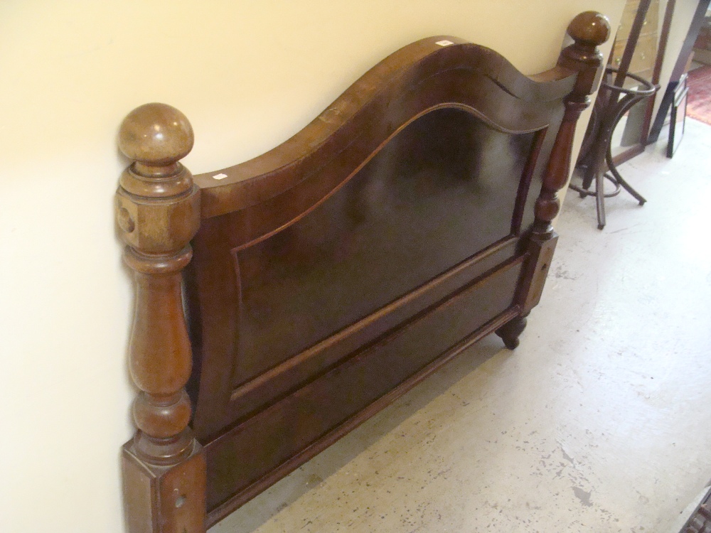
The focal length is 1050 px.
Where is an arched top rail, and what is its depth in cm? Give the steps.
Pixel: (391, 112)
Edge pixels: (198, 183), (564, 67)
Apparent size = sqrt((564 - 198)^2 + (183 - 67)^2) = 384 px
Real size ≈ 79.9 cm
Distance = focal length * real size / apparent size = 1050 * 79.9 / 384 = 218.5 cm
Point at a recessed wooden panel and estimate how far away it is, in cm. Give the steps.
Pixel: (351, 386)
Edge pixels: (208, 482), (522, 263)
Apparent size = sqrt((522 - 208)^2 + (482 - 263)^2) = 383 px
Real size ≈ 88.6 cm
Distance = focal length * real size / apparent size = 1050 * 88.6 / 383 = 242.9 cm
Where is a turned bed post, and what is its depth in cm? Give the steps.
Pixel: (559, 162)
Edge pixels: (513, 347), (596, 11)
Apparent size = sqrt((596 - 513)^2 + (347 - 11)^2) = 346 px
Real size ≈ 91.2 cm
Distance = focal length * real size / apparent size = 1050 * 91.2 / 346 = 276.8 cm
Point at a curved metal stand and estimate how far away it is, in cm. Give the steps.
Pixel: (604, 140)
Edge pixels: (597, 227), (627, 73)
Apparent size = sqrt((627 - 597)^2 + (227 - 73)^2) = 157 px
Real size ≈ 60.2 cm
Distance = focal length * real size / apparent size = 1050 * 60.2 / 157 = 402.6 cm
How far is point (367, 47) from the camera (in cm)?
220.8
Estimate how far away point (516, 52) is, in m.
2.610
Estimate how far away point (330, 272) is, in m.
2.254
